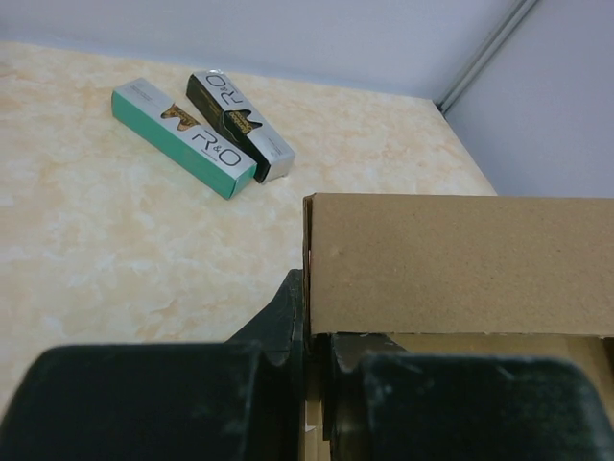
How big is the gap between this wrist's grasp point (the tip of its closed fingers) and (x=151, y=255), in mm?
294

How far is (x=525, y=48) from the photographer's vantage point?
2.408 ft

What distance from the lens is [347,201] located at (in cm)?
11.2

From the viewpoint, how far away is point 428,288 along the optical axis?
9.2 cm

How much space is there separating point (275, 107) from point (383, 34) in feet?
0.83

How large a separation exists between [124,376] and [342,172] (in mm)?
570

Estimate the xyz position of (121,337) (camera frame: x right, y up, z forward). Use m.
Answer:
(-0.172, -0.096, 0.336)

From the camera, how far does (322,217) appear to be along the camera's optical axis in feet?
0.36

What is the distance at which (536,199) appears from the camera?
11.0 cm

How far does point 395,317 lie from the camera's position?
3.45 inches

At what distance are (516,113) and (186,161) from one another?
2.176 ft

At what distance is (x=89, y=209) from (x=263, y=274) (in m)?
0.20

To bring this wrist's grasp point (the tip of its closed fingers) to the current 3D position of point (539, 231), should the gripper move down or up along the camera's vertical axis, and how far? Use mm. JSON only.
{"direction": "up", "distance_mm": 19}

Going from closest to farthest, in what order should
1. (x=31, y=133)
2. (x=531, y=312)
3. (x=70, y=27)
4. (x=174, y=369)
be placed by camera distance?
(x=174, y=369) → (x=531, y=312) → (x=31, y=133) → (x=70, y=27)

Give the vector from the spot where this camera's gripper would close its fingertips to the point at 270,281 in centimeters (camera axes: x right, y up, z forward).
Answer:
(-4.9, -3.9, 28.0)

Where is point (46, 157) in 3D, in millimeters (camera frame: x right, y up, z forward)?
(-291, 81, 406)

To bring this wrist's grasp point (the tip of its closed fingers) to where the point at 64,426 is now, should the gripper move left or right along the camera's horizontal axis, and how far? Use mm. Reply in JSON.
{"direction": "left", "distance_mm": 21}

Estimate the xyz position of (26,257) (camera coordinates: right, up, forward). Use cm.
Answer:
(-26.4, -2.5, 34.3)

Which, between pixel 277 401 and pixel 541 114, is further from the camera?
pixel 541 114

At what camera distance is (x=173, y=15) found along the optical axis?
20.84 inches

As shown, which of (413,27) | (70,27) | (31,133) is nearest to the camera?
(31,133)

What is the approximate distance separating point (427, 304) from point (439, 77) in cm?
86.1

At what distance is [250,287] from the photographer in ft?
1.36

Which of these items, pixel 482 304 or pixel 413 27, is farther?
pixel 413 27

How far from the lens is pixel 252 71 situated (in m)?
0.65

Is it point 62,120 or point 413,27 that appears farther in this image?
point 413,27

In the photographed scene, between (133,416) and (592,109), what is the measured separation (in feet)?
2.70
